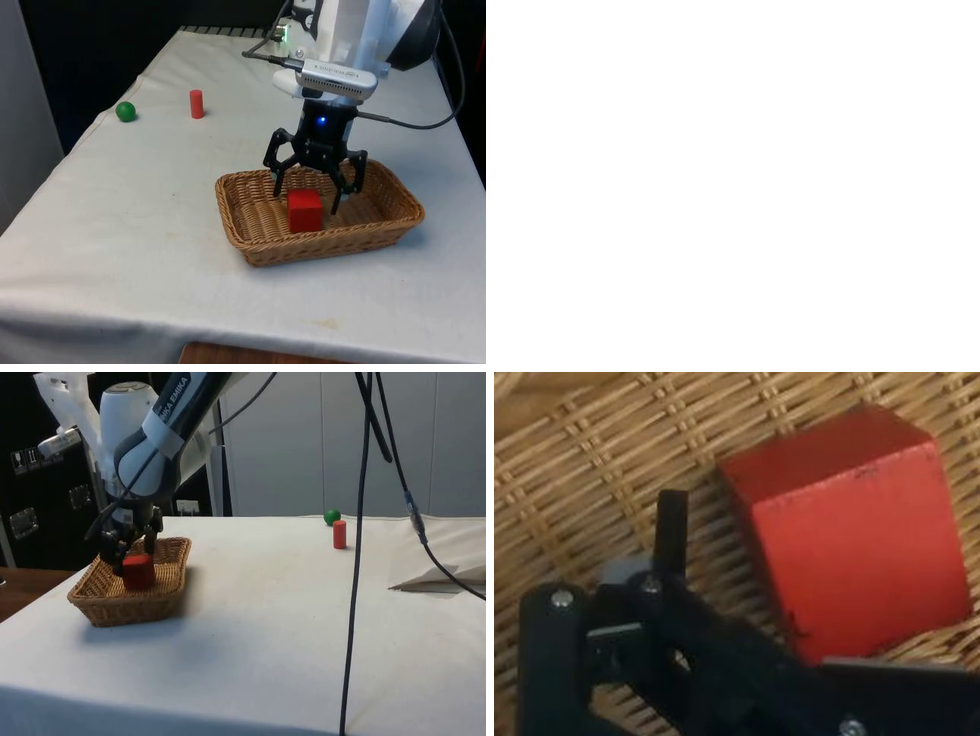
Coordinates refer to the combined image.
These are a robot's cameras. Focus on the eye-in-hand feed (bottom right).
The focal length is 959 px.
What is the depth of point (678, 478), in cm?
28.8
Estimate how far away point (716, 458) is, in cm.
28.7
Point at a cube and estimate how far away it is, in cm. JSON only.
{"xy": [850, 526], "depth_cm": 24.5}
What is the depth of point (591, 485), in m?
0.285
